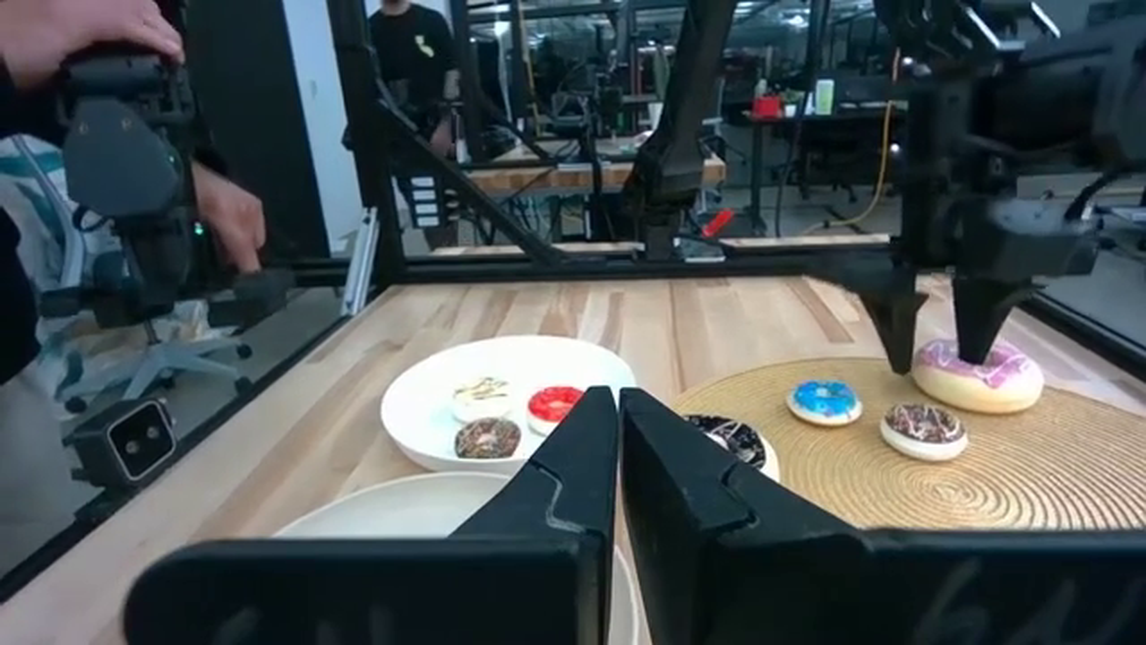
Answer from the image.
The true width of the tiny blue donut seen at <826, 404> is 49 millimetres.
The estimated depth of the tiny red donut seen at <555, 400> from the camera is 435 millimetres.
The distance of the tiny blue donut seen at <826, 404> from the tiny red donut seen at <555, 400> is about 195 millimetres.
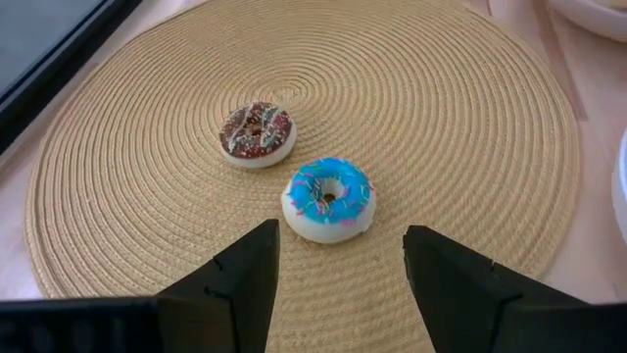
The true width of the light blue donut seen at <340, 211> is 42 millimetres.
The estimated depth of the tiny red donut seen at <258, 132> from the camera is 196 millimetres.
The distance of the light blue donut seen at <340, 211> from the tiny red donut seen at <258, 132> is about 75 millimetres.
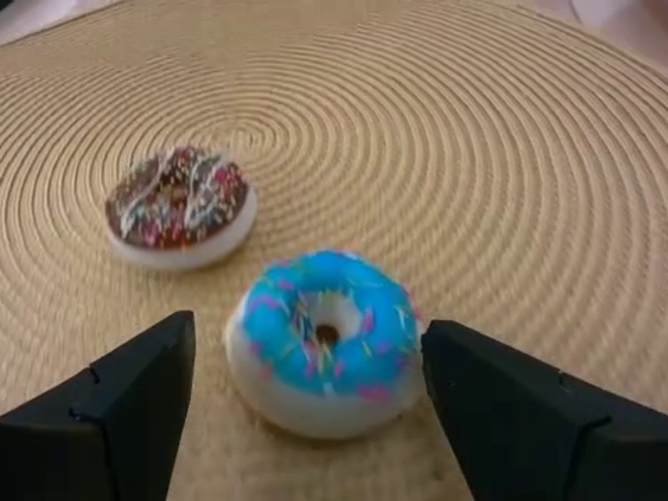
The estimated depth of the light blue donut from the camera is 118 millimetres.
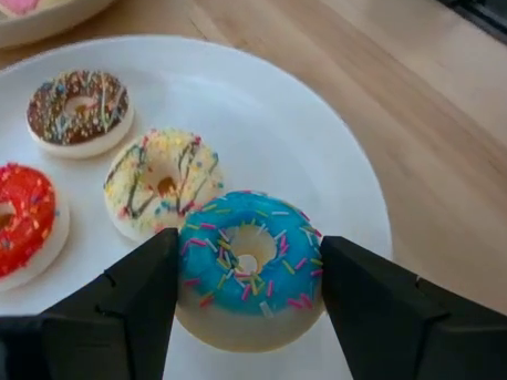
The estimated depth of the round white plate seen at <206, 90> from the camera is 174 millimetres.
